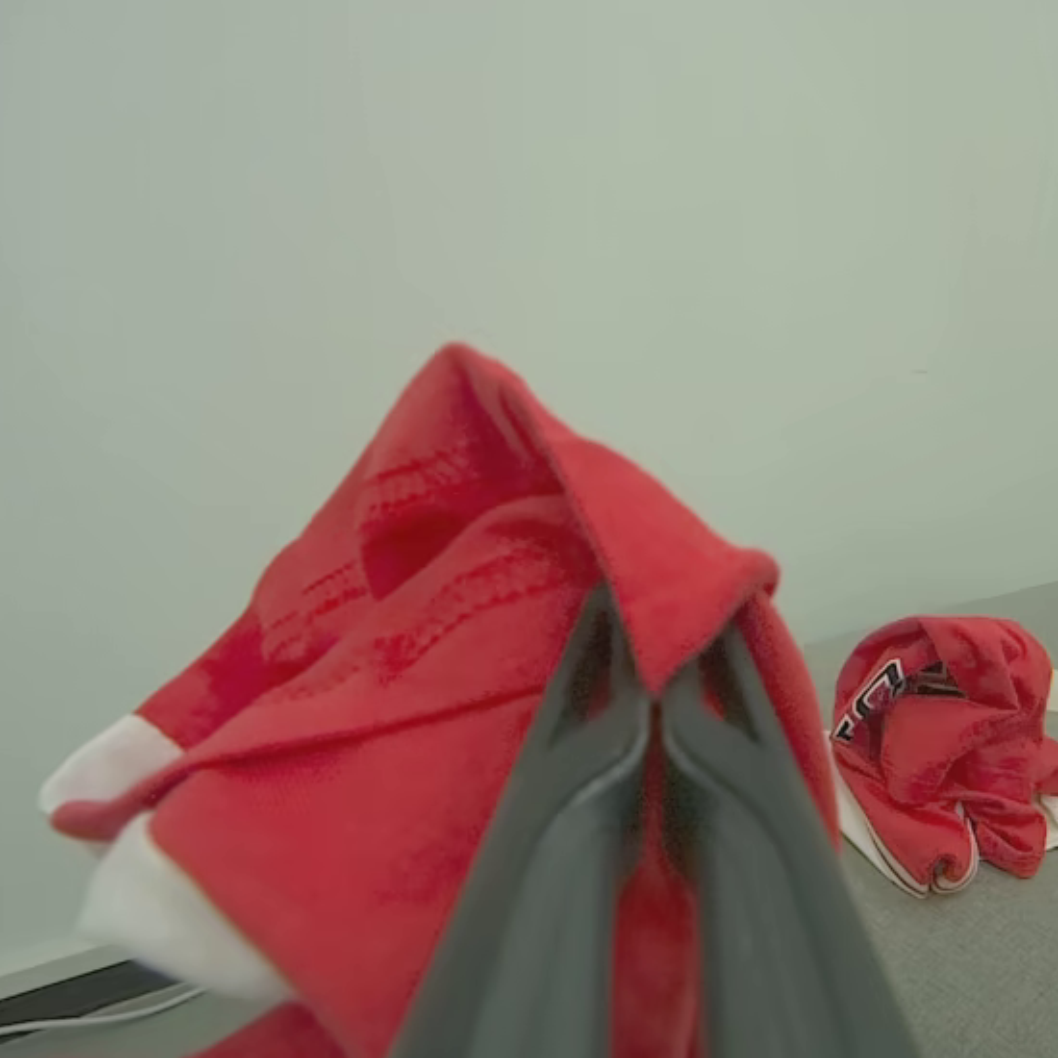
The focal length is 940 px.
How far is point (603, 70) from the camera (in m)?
0.81
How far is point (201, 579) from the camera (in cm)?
75.5
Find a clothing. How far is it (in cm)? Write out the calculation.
Pixel: (957, 768)
Edges: (926, 618), (984, 860)
Size in pixels = √((984 − 926)² + (860 − 618)²) = 249 px
True size ≈ 14.4 cm
Depth = focal length × true size ÷ size in pixels = 940 × 14.4 ÷ 249 = 54.4 cm
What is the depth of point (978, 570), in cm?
143.3
